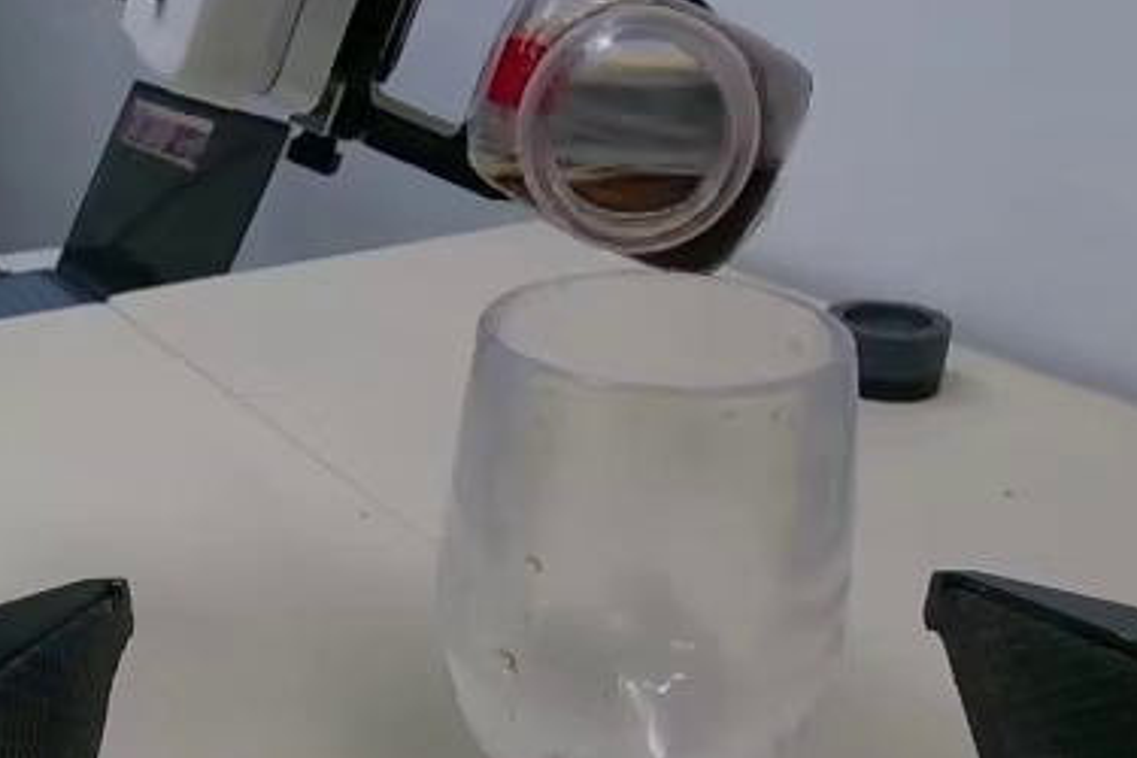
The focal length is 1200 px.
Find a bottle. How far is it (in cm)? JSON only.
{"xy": [632, 116], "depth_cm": 20.3}
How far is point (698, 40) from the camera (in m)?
0.20
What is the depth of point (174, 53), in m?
0.21
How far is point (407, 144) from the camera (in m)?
0.26
